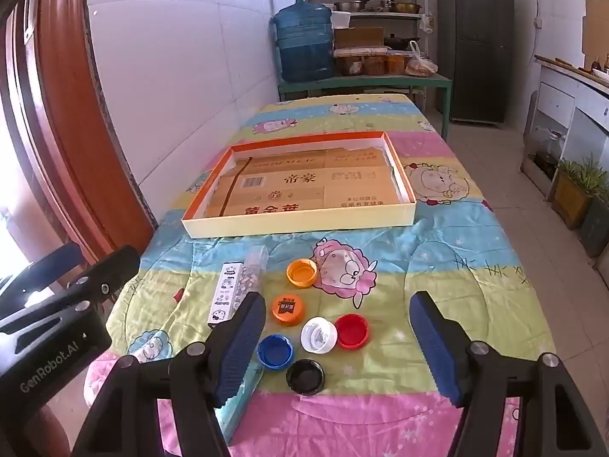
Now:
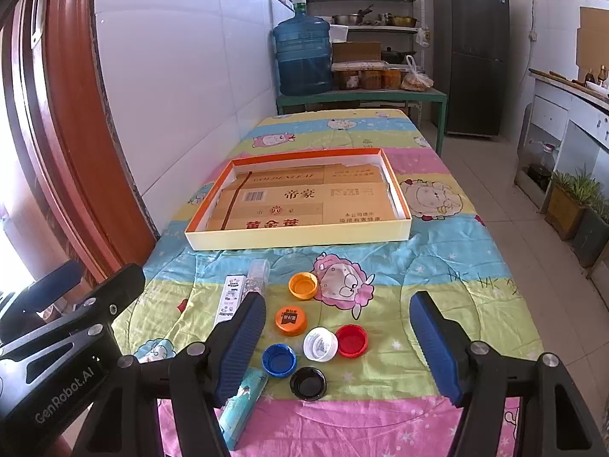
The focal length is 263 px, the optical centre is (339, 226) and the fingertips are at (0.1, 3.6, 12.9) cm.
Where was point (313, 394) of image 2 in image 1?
[311, 388]
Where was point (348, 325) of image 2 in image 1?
[348, 315]
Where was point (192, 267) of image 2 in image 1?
[189, 256]
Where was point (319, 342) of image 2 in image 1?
[317, 332]
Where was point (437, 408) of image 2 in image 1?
[441, 405]
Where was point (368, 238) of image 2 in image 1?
[371, 222]
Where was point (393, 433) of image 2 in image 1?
[394, 430]
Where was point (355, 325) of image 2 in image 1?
[356, 314]
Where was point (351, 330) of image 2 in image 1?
[352, 319]
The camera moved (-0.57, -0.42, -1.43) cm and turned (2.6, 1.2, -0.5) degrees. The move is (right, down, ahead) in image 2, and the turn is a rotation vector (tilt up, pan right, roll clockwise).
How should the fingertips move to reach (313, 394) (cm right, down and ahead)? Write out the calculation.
Same point in image 1: (311, 388)
Lens distortion: too large to triangulate
Depth by eye ~ 18.9 cm
Right of the camera ~ -2.1 cm
Down from the camera ~ 14.1 cm
Offset = (right, down, depth) - fingertips = (-2.1, 14.1, 18.9) - (0.1, 3.6, 12.9) = (-2.2, 10.5, 6.0) cm
Is that point where the fingertips would close? no
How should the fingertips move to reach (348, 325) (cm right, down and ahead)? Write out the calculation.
Same point in image 1: (348, 315)
Lens distortion: small
With the camera's turn undone = (348, 315) rotated by (-2.6, -1.2, 0.5) degrees = (342, 329)
Disparity in x = 342 - 348 = -6 px, too small to triangulate
Depth by eye ~ 23.1 cm
Right of the camera ~ 0.9 cm
Down from the camera ~ 9.1 cm
Offset = (right, down, depth) - fingertips = (0.9, 9.1, 23.1) - (0.1, 3.6, 12.9) = (0.8, 5.5, 10.2) cm
Is that point where the fingertips would close? no
